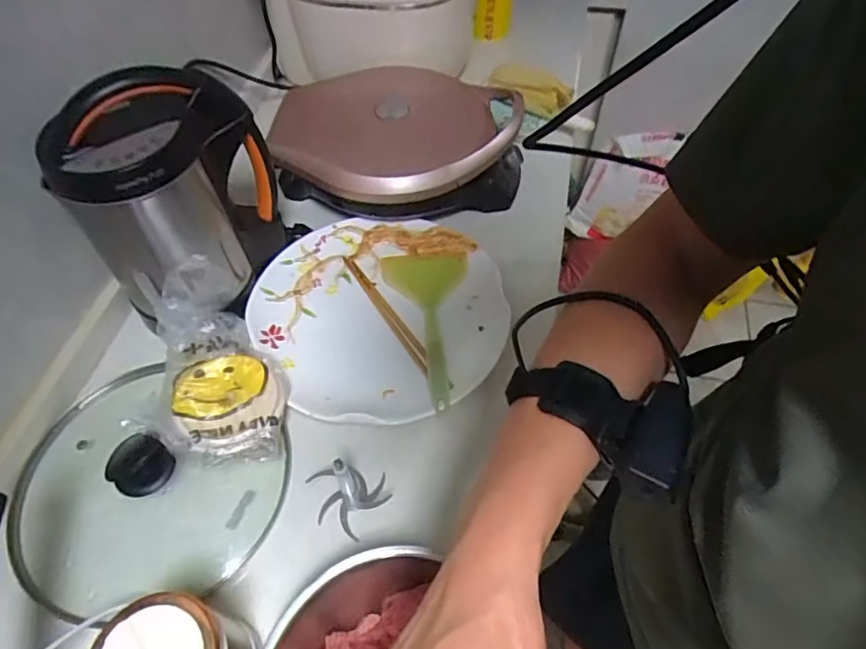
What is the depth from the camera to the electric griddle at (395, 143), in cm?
88.0
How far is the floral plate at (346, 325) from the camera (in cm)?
73.2
